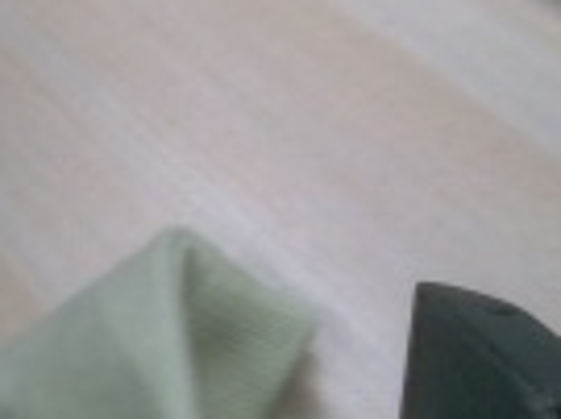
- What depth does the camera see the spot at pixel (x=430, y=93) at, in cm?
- 17.0 cm
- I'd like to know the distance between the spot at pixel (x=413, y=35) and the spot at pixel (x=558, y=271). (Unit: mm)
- 55 mm
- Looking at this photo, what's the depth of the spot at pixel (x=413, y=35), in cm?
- 17.8 cm
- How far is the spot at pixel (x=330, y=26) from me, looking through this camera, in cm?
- 18.2 cm
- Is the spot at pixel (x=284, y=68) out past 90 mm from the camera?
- Yes
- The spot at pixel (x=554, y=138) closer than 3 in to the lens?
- No
